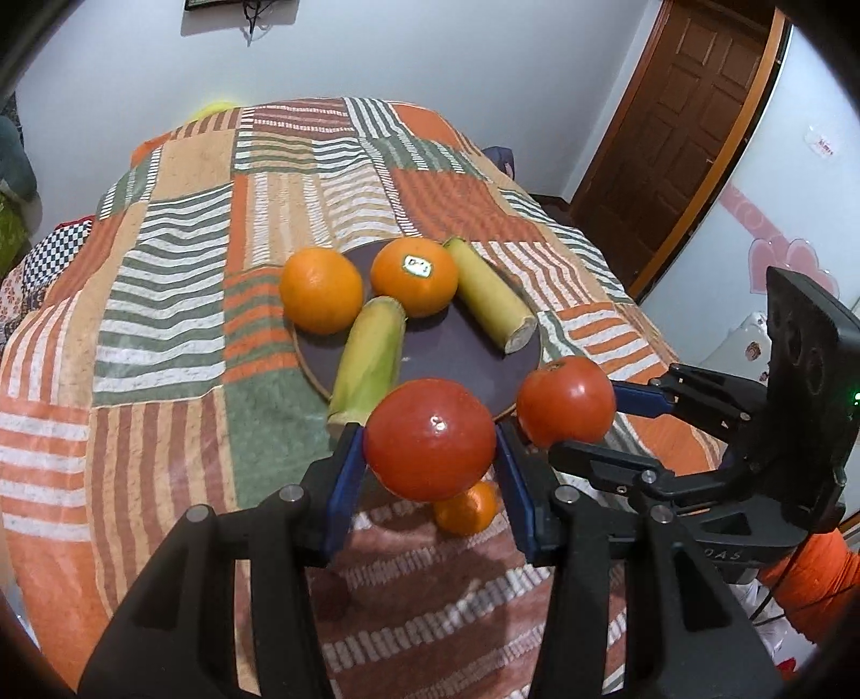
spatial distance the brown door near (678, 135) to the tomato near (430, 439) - 2.149 m
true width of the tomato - 0.043 m
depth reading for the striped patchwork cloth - 0.210 m
